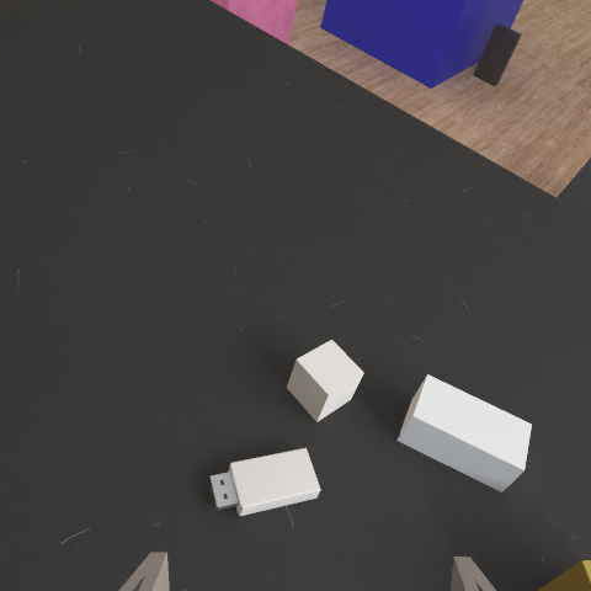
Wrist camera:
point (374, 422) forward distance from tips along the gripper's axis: 0.150 m
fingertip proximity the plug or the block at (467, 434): The plug
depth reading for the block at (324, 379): 0.274 m
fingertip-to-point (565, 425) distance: 0.229 m
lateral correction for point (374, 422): Right
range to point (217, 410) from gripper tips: 0.147 m
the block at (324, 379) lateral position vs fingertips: Right 0.005 m
